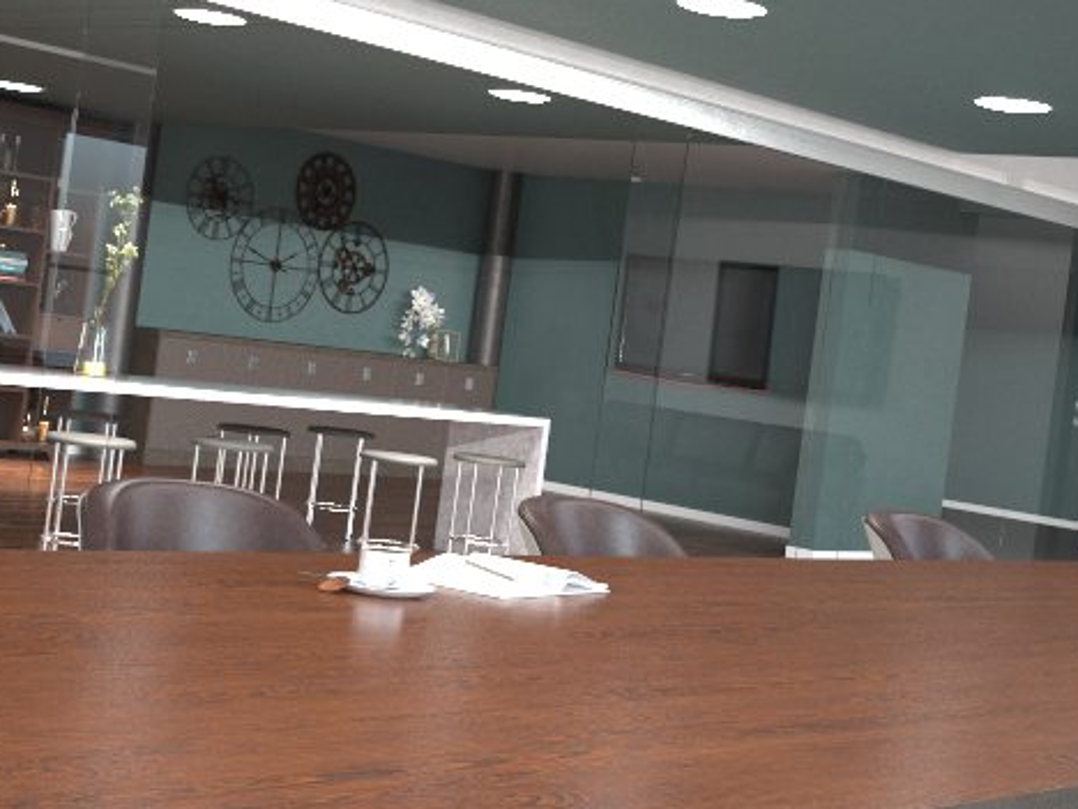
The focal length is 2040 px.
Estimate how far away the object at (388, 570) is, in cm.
272.2
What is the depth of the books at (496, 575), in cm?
297.2
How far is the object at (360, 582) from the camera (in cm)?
268.7
